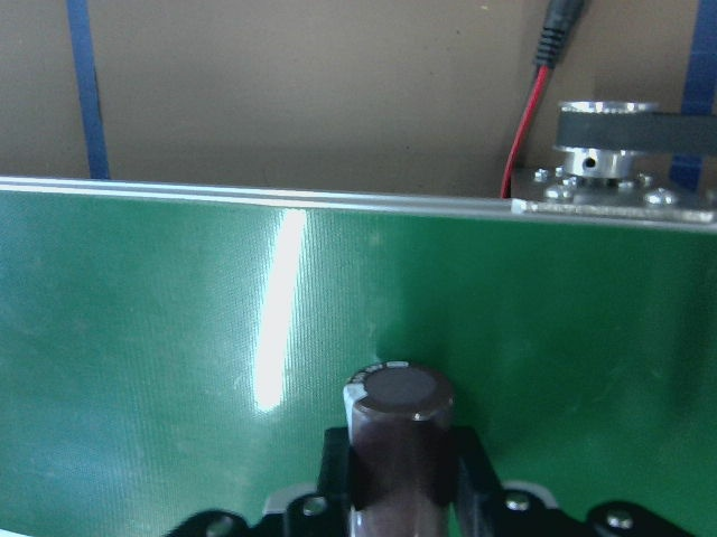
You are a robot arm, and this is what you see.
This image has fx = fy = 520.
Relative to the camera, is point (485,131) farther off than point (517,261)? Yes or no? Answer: yes
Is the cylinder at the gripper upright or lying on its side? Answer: It is upright, with its flat round end facing up.
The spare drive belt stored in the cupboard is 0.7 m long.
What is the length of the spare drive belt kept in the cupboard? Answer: The spare drive belt is 0.7 m long.
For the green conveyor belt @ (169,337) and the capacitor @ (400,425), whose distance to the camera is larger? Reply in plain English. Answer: Between the green conveyor belt @ (169,337) and the capacitor @ (400,425), the one lying at greater depth is the green conveyor belt.
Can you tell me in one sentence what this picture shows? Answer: A dark cylindrical object with a flat round top is between the black fingers of a gripper above a green conveyor belt, with a pulley and a red wire near the belt's far edge.
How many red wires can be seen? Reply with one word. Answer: One
